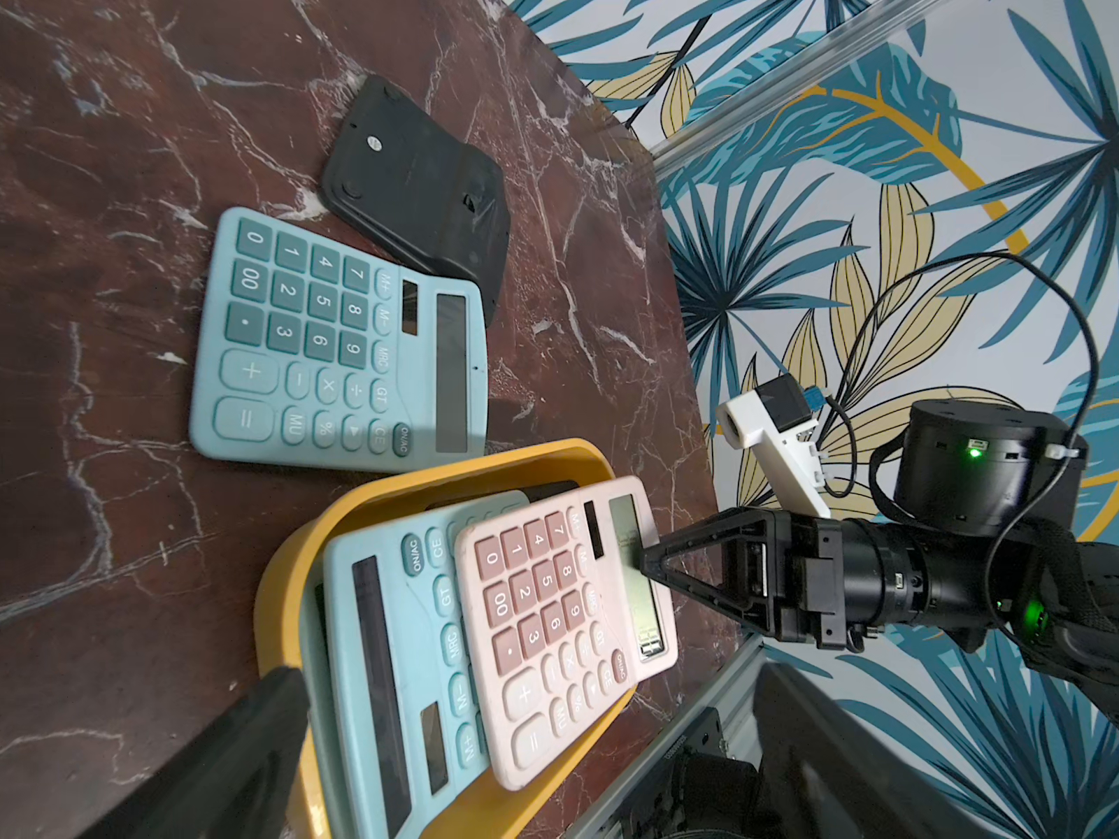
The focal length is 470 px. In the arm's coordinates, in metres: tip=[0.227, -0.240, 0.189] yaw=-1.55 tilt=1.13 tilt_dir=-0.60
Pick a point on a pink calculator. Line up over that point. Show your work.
Pink calculator: at (570, 624)
Going straight down, the gripper lands at: (209, 641)
Error right in the image ≈ 0.152 m
Error up in the image ≈ 0.004 m
Image right, in the arm's axes = (cos(yaw), sin(yaw)) = (cos(-1.55), sin(-1.55)) = (0.021, -1.000)
Image up, in the arm's axes = (-sin(yaw), cos(yaw)) = (1.000, 0.021)
Move = error right × image right + error up × image up = 0.152 × (0.021, -1.000) + 0.004 × (1.000, 0.021) = (0.007, -0.152) m
Goal = tip + move = (0.227, -0.240) + (0.007, -0.152) = (0.234, -0.392) m
Length of the move = √(0.007² + (-0.152)²) = 0.152 m
Lined up already (within 0.02 m)? 0.152 ≥ 0.02, so no
